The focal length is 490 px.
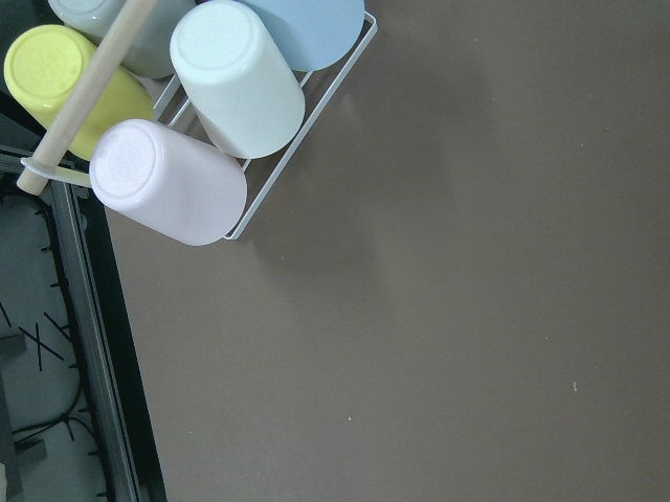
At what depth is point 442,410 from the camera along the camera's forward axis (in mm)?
413

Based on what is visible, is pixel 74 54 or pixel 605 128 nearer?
pixel 74 54

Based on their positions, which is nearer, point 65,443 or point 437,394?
point 437,394

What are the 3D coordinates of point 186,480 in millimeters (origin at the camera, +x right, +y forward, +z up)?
(-140, 458, -214)

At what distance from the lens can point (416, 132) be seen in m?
0.42

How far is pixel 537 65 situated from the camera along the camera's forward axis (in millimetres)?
397

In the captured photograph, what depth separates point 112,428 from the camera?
1.25m

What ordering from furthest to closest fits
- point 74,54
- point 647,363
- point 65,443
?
1. point 65,443
2. point 647,363
3. point 74,54

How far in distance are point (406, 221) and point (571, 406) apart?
0.20 meters

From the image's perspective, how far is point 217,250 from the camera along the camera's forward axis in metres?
0.45

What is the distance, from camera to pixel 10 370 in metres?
1.30

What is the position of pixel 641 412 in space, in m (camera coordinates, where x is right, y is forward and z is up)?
(0.242, 0.384, -0.126)

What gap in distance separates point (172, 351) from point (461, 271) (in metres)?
0.28

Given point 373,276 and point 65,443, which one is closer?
point 373,276

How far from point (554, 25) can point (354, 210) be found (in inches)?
8.70

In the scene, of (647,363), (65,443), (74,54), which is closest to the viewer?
(74,54)

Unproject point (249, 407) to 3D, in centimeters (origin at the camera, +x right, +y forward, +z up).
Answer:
(-7.9, 44.6, -14.1)

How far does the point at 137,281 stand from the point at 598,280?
407mm

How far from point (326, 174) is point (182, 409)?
10.13 inches

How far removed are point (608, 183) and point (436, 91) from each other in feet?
0.52

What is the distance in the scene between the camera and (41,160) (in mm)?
282

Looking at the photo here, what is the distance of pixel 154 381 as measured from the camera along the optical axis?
463 millimetres

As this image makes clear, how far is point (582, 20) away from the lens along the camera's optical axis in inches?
15.36
